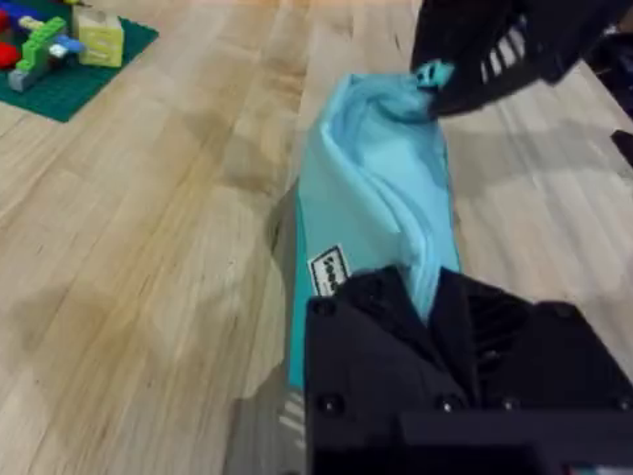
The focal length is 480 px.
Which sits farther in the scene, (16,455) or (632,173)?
(632,173)

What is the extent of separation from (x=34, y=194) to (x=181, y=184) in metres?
0.081

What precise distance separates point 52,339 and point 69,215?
7.7 cm

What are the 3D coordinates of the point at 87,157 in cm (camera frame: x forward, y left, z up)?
(28.6, 13.9, 4.8)

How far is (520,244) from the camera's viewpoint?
372 mm

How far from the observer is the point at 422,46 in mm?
262

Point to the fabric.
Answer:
(373, 198)

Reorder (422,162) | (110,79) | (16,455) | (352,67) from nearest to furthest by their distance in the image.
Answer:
(16,455), (422,162), (110,79), (352,67)

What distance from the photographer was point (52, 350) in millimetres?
200

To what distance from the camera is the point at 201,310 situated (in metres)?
0.238

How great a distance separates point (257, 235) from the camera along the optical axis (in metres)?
0.287

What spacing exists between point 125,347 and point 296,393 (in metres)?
0.080

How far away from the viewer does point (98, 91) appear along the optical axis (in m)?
0.335

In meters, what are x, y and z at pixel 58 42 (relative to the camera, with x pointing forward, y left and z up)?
(0.316, 0.173, 0.130)

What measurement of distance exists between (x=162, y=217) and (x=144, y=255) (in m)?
0.031

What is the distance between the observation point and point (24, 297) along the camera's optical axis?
8.34 inches

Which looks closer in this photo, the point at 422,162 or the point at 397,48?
the point at 422,162

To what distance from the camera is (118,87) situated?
0.346 meters
